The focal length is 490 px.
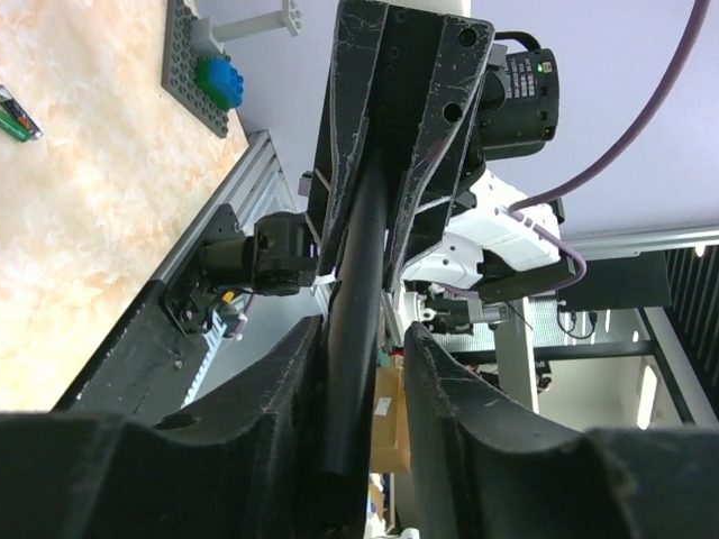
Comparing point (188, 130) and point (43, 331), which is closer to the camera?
point (43, 331)

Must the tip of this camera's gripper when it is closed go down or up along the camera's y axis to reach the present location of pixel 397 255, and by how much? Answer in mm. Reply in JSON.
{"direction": "up", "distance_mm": 25}

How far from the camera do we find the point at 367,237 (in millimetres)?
157

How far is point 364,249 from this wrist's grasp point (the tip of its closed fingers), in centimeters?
2.6

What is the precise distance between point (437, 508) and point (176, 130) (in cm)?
57.6

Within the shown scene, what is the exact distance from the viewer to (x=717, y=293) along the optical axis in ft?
12.595

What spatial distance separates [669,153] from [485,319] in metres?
0.480

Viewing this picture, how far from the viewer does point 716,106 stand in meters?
0.690

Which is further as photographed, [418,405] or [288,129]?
[288,129]

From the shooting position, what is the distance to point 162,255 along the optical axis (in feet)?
1.712

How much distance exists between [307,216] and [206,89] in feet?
1.501

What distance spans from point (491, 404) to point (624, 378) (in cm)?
522.2

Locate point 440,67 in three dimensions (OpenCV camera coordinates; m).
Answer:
(0.034, -0.085, 0.203)

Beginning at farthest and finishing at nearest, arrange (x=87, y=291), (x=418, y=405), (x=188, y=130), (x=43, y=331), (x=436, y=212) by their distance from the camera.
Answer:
(x=188, y=130) > (x=87, y=291) > (x=43, y=331) > (x=436, y=212) > (x=418, y=405)

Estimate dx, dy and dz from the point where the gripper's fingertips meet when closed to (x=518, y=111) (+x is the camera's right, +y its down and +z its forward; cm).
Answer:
(9.5, -11.3, 13.9)

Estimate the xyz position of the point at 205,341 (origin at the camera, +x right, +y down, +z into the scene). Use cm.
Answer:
(-18.3, 8.6, 57.5)

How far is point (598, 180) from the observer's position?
31.26 inches

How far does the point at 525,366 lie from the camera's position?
1047mm

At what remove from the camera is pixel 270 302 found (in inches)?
29.88

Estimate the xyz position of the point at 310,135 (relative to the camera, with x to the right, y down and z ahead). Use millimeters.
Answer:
(-82, -225, 815)

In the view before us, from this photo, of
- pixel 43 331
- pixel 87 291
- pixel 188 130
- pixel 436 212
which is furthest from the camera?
pixel 188 130

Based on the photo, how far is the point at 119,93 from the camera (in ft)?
1.579

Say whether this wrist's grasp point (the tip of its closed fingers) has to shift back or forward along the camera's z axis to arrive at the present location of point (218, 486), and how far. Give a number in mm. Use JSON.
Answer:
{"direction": "back", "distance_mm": 98}

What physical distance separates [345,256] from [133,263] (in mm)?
389

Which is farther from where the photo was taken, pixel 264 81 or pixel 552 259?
pixel 264 81

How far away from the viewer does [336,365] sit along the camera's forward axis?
0.114m

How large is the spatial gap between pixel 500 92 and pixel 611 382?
5.003 m
